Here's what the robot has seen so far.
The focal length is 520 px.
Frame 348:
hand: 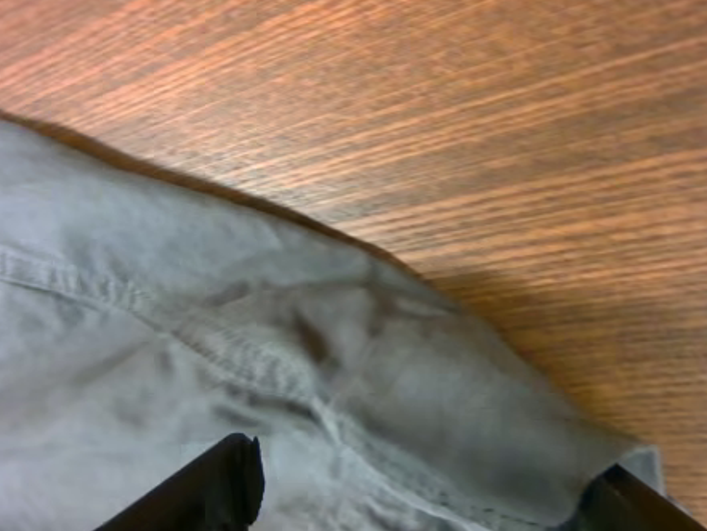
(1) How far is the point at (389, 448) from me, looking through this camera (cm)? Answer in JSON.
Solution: {"answer_cm": 13.8}
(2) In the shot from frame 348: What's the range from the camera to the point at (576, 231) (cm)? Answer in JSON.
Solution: {"answer_cm": 12.6}
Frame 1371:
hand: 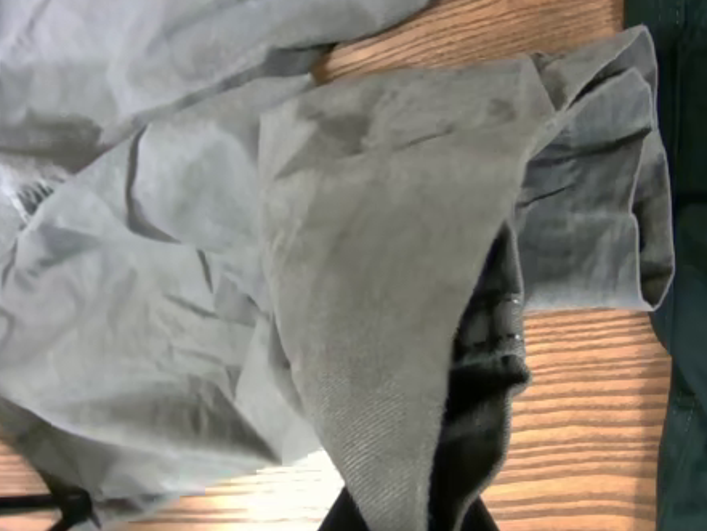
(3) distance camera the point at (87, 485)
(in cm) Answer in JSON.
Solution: {"answer_cm": 38.6}
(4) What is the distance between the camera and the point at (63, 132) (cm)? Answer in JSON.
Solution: {"answer_cm": 30.9}
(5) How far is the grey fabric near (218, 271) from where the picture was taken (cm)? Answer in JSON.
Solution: {"answer_cm": 29.8}
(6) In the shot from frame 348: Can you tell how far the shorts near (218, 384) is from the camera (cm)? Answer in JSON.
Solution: {"answer_cm": 16.9}
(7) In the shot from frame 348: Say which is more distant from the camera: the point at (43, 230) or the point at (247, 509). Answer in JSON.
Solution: {"answer": "point at (43, 230)"}
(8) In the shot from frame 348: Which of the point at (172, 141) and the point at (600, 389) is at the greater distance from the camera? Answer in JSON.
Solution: {"answer": "point at (172, 141)"}
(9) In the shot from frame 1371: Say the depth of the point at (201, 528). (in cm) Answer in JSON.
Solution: {"answer_cm": 36.6}
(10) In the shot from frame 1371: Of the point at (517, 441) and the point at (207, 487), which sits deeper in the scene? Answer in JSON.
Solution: {"answer": "point at (207, 487)"}
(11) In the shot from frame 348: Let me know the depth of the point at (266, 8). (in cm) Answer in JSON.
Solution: {"answer_cm": 16.5}
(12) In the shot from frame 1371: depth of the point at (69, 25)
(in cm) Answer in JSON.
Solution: {"answer_cm": 28.3}
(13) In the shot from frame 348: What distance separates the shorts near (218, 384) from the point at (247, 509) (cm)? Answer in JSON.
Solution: {"answer_cm": 7.9}
